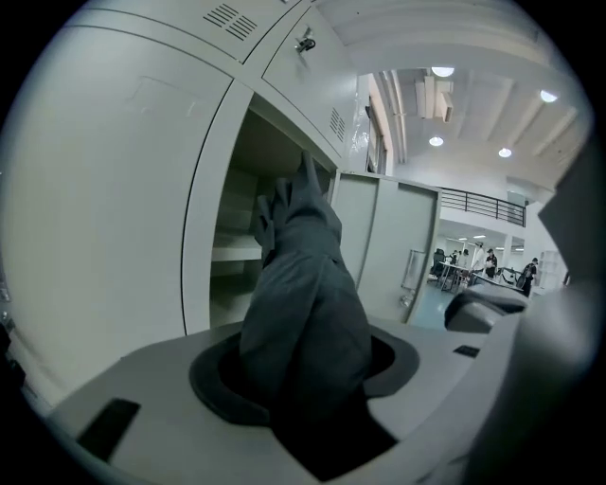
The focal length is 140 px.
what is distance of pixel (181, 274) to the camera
11.6 cm from the camera.
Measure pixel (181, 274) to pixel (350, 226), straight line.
About 31.8 cm, straight-line.
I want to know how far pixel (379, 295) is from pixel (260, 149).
I'd say 42.7 cm.
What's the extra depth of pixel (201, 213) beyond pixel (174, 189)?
I'd say 2.5 cm.
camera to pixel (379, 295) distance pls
It's 30.5 cm away.
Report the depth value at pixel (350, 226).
Pixel (350, 226) sits about 32.2 cm away.
